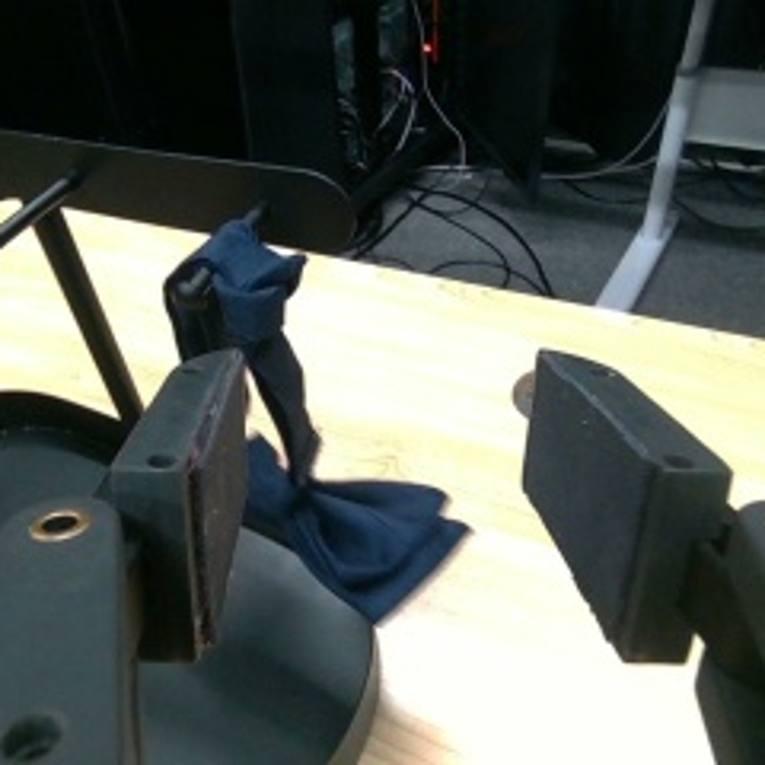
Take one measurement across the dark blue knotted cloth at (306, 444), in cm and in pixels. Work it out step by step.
Actual size ≈ 11.1 cm
Edge pixels: (193, 255), (400, 600)
Size in pixels = √((400 - 193)² + (600 - 255)²) = 402 px
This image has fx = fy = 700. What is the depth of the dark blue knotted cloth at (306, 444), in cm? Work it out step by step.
Distance from the camera = focal length · actual size / size in pixels = 700 · 11.1 / 402 = 19.3 cm
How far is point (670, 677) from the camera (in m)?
0.25
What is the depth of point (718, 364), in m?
0.37
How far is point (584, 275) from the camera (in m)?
1.53
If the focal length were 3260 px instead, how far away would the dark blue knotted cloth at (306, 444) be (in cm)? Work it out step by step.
Distance from the camera = focal length · actual size / size in pixels = 3260 · 11.1 / 402 = 90.0 cm
